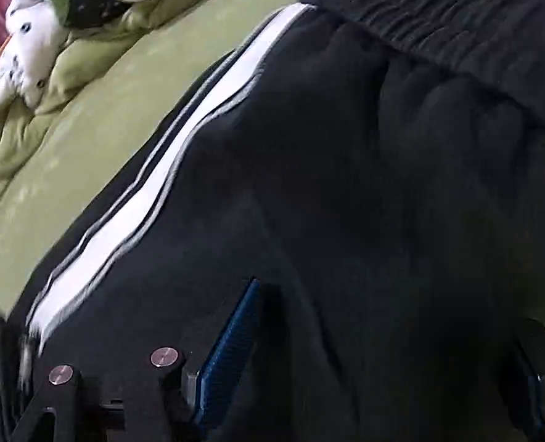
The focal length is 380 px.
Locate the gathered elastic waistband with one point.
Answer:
[483, 29]

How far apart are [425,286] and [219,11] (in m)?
0.454

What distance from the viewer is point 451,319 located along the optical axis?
0.287 feet

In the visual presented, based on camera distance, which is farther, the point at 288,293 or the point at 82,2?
the point at 82,2

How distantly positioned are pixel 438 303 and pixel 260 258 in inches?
2.57

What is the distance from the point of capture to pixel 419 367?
8.9 centimetres

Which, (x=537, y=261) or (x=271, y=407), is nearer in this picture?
(x=537, y=261)

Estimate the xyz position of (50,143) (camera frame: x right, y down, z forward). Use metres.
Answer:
(-0.440, -0.132, 0.640)

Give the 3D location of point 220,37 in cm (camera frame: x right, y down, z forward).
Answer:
(-6.3, -18.8, 36.5)

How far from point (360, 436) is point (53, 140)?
74.5 centimetres

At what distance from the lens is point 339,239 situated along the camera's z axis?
0.116 m

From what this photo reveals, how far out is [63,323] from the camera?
22.1 cm

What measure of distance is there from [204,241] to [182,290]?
24 mm

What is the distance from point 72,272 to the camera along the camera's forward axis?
0.796ft

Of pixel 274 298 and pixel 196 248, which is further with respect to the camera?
pixel 196 248

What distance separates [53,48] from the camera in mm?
652

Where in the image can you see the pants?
(391, 166)

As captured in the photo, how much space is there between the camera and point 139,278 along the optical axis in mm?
186

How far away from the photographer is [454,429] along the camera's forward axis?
0.082 m
